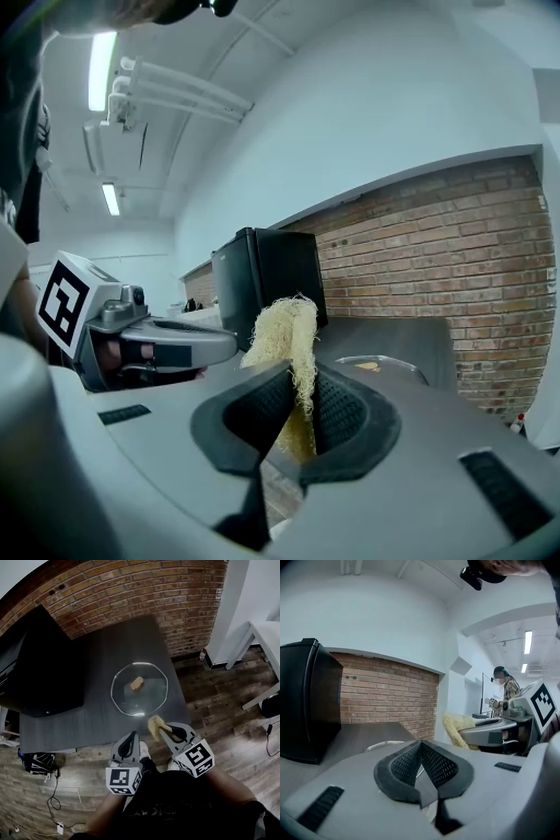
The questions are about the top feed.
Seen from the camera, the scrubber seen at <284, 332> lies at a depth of 0.12 metres.
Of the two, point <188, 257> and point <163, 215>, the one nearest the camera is point <188, 257>.
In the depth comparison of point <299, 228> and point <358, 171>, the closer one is point <358, 171>.
